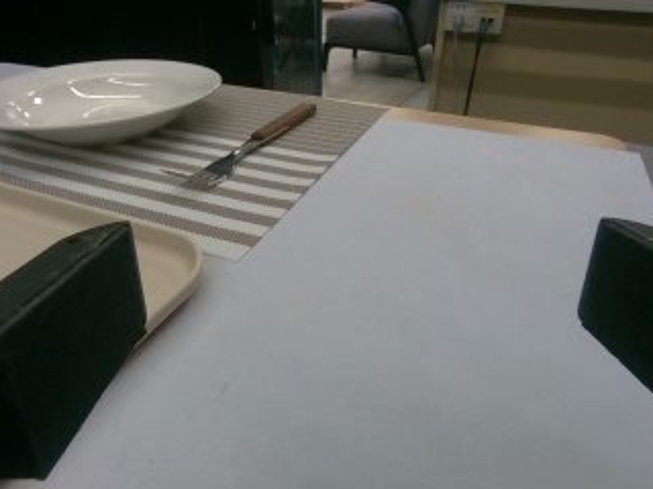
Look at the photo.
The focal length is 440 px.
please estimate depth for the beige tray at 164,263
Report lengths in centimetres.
23.3

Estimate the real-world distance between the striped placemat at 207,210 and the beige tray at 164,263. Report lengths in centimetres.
6.2

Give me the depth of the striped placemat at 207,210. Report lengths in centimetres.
28.5

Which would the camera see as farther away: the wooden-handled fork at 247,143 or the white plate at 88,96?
white plate

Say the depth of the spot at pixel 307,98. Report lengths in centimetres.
50.0

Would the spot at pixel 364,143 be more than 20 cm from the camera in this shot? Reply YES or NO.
YES

